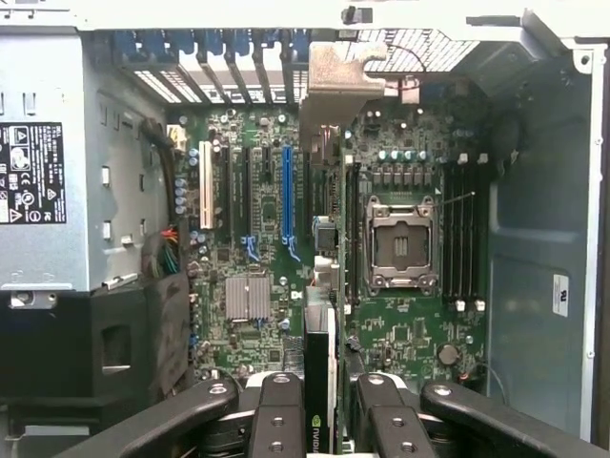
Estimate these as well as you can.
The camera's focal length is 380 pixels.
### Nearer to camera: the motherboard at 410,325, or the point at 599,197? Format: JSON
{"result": "point at 599,197"}

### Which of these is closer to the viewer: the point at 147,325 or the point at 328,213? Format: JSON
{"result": "point at 147,325"}

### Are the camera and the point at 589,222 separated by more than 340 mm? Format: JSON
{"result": false}

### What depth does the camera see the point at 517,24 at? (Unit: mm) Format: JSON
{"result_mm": 246}

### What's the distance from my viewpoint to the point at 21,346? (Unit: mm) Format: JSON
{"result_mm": 240}

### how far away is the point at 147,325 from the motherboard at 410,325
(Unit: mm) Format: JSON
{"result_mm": 256}

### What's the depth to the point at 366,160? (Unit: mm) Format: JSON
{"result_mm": 382}

